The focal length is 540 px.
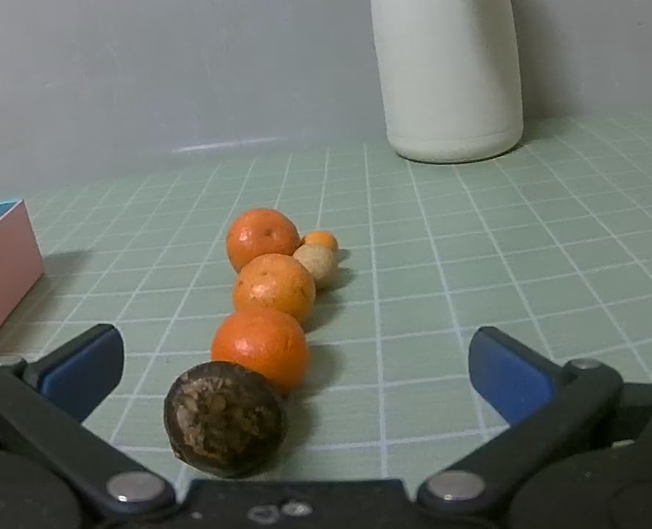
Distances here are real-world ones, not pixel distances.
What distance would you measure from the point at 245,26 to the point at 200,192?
0.202 m

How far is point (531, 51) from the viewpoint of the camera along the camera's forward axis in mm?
539

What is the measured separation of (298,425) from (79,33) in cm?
56.8

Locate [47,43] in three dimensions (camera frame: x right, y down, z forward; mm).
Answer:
(-348, -269, 574)

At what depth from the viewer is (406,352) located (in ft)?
0.816

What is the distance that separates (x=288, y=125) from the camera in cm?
60.0

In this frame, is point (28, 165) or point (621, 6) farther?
point (28, 165)

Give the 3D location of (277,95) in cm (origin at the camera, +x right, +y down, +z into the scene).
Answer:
(-5.3, -18.7, 58.5)

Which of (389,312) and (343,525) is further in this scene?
(389,312)

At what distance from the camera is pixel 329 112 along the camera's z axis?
1.934ft

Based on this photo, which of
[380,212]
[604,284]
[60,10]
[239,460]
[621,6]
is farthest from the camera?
[60,10]

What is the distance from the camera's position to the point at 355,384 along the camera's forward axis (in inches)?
9.19

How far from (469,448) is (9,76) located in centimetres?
69.2

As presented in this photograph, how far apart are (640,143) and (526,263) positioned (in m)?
0.254

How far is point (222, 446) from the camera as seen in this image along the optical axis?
0.589ft

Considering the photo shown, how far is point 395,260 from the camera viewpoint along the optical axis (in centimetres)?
33.2

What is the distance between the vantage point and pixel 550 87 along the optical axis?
55.4cm

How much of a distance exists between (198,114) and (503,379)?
21.89 inches

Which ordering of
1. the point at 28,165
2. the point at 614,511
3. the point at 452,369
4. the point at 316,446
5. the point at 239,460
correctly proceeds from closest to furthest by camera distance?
1. the point at 614,511
2. the point at 239,460
3. the point at 316,446
4. the point at 452,369
5. the point at 28,165

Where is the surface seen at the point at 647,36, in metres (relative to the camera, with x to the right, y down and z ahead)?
(0.380, -0.252, 0.514)

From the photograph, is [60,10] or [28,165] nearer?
[60,10]

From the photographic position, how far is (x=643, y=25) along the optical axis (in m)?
0.509

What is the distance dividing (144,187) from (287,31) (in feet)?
0.752
